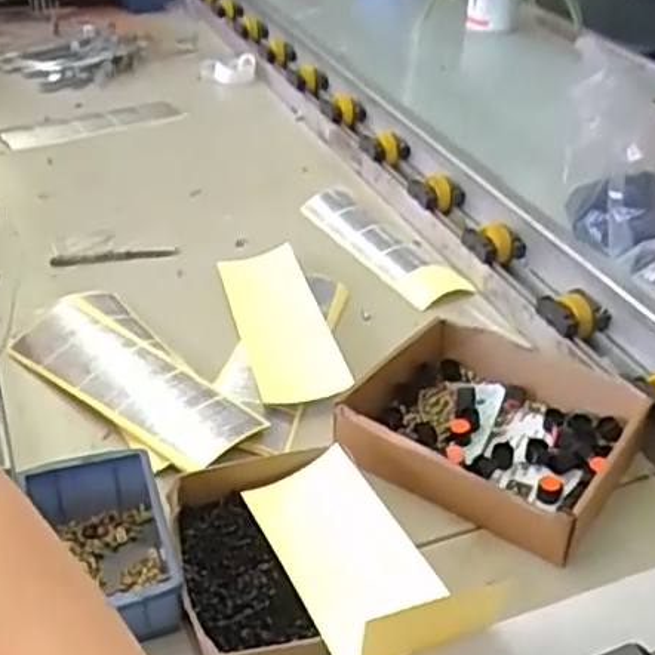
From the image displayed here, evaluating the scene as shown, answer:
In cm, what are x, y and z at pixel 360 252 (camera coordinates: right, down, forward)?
(4.1, -9.1, 104.9)

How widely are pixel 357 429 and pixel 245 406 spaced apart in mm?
112

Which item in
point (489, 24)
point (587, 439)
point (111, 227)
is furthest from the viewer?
point (489, 24)

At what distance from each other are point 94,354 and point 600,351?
0.488m

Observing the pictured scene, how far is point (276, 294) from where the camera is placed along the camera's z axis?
102.9 centimetres

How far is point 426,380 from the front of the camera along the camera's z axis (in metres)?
0.785

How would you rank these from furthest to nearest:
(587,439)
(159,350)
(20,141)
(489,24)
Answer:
1. (489,24)
2. (20,141)
3. (159,350)
4. (587,439)

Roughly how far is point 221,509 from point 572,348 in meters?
0.385

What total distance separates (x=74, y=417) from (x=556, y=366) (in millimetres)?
432

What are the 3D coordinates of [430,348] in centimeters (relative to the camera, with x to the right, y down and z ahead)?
(9.8, 2.1, 80.9)

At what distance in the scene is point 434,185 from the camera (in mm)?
1071

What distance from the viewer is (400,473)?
67.0 centimetres

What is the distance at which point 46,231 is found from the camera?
3.474ft

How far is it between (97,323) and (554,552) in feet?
1.573

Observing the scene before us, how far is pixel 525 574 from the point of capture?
2.009 ft

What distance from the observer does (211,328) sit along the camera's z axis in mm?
1054

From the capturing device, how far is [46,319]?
845mm

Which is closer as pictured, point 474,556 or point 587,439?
point 474,556

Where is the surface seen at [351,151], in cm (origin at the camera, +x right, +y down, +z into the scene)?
(3.7, -26.2, 129.6)

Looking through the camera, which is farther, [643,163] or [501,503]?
[643,163]

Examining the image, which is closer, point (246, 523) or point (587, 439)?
point (246, 523)

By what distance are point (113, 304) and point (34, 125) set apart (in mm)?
590

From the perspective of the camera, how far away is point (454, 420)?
743 millimetres
